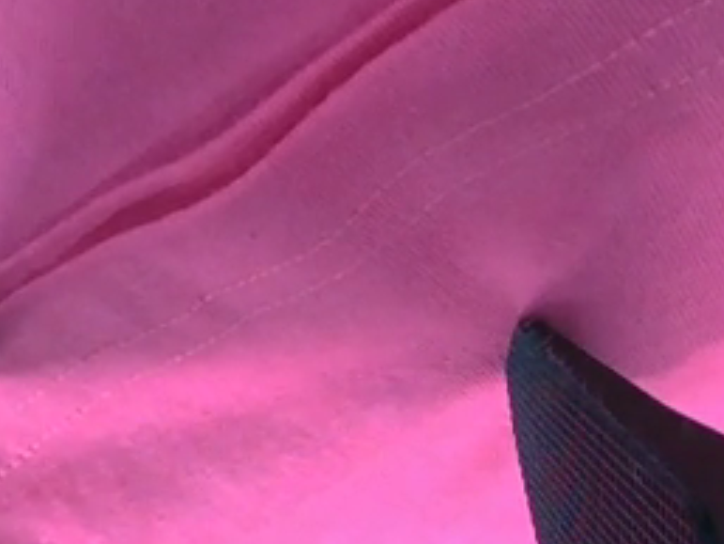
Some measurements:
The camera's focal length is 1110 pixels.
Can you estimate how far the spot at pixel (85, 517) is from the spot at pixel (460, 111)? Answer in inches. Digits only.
3.6
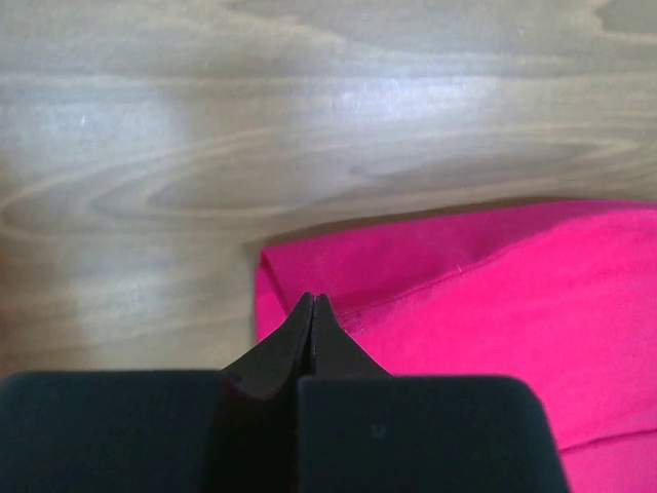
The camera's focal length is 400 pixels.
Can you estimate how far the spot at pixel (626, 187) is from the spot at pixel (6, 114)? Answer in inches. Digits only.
12.9
